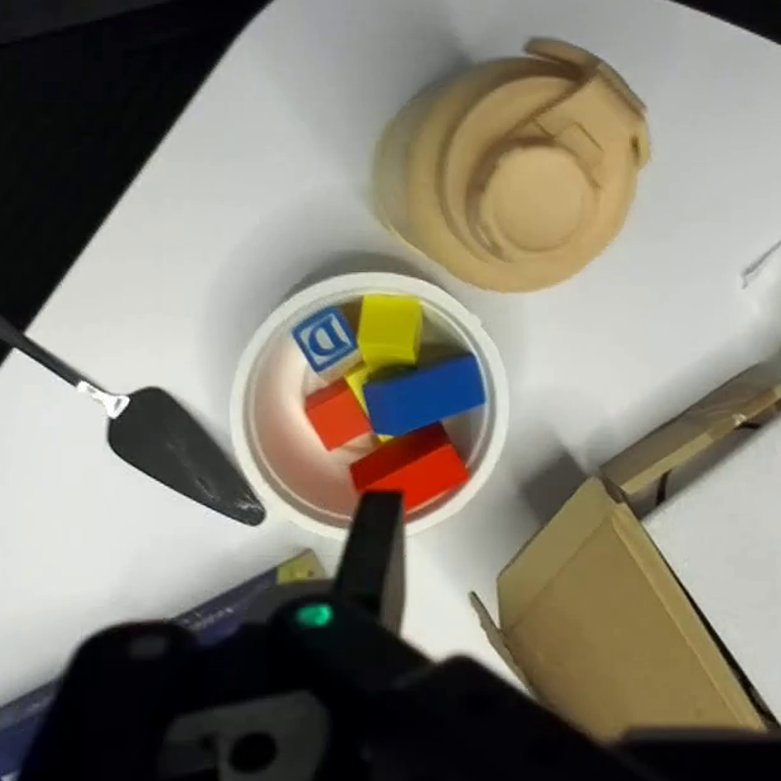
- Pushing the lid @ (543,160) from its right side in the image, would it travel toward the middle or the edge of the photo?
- the middle
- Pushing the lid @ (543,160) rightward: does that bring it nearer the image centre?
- no
